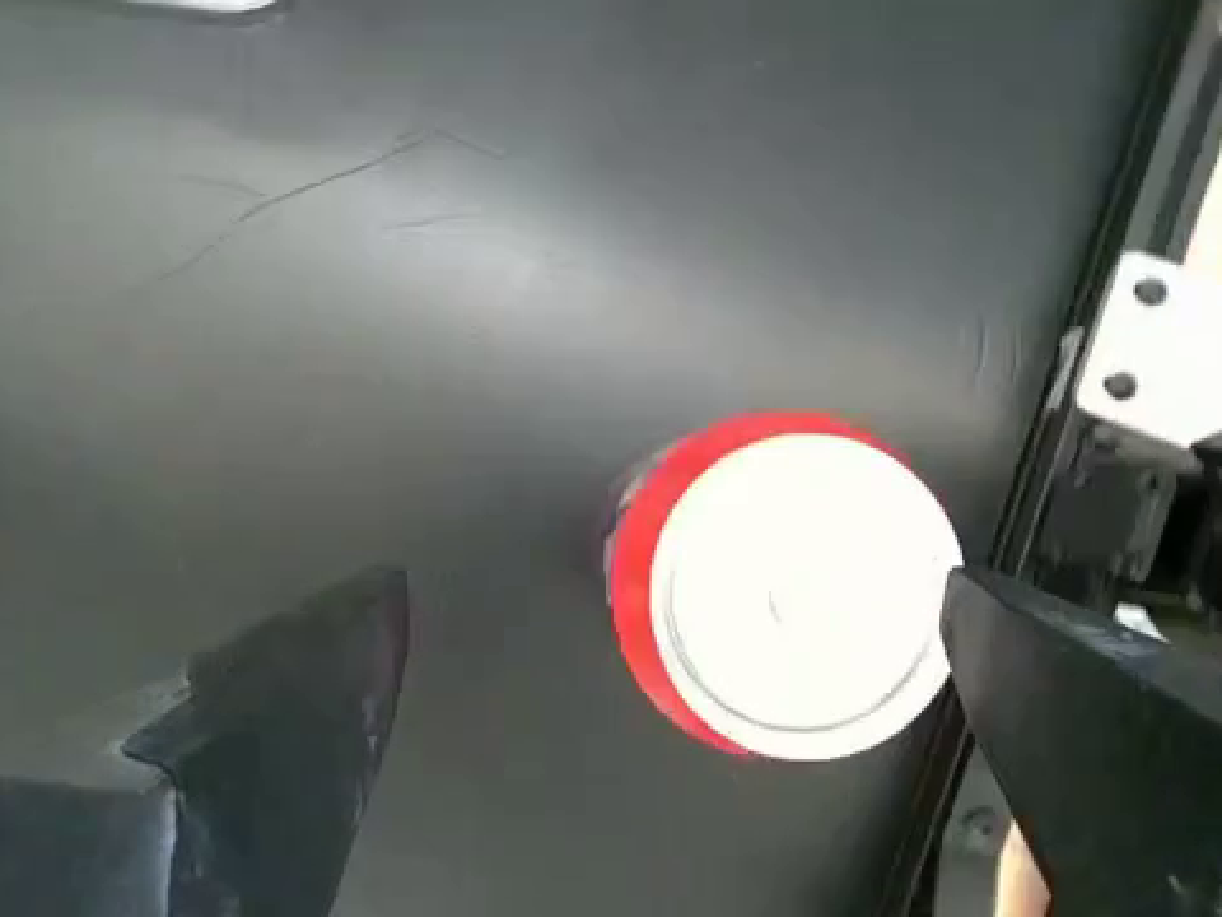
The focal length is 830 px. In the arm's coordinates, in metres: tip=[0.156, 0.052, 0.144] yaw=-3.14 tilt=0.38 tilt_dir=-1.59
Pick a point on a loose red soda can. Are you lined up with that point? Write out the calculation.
Loose red soda can: pixel (782, 625)
Going straight down, the gripper lands at: (664, 586)
Offset right in the image ≈ 0.018 m
Offset up in the image ≈ -0.005 m
Image right, in the arm's axes = (cos(yaw), sin(yaw)) = (cos(-3.14), sin(-3.14)) = (-1.000, -0.002)
Image up, in the arm's axes = (-sin(yaw), cos(yaw)) = (0.002, -1.000)
Move = offset right × image right + offset up × image up = 0.018 × (-1.000, -0.002) + (-0.005) × (0.002, -1.000) = (-0.018, 0.005) m
Goal = tip + move = (0.156, 0.052) + (-0.018, 0.005) = (0.138, 0.057) m
Length of the move = √((-0.018)² + 0.005²) = 0.019 m
Lined up (within 0.02 m)? 0.019 < 0.02, so yes
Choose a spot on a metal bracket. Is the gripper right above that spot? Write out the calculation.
Metal bracket: pixel (1210, 332)
Going straight down, the gripper lands at: (664, 586)
Offset right in the image ≈ 0.170 m
Offset up in the image ≈ 0.060 m
Image right, in the arm's axes = (cos(yaw), sin(yaw)) = (cos(-3.14), sin(-3.14)) = (-1.000, -0.002)
Image up, in the arm's axes = (-sin(yaw), cos(yaw)) = (0.002, -1.000)
Move = offset right × image right + offset up × image up = 0.170 × (-1.000, -0.002) + 0.060 × (0.002, -1.000) = (-0.170, -0.060) m
Goal = tip + move = (0.156, 0.052) + (-0.170, -0.060) = (-0.014, -0.008) m
Length of the move = √((-0.170)² + (-0.060)²) = 0.180 m
Lined up (within 0.02 m)? 0.180 ≥ 0.02, so no
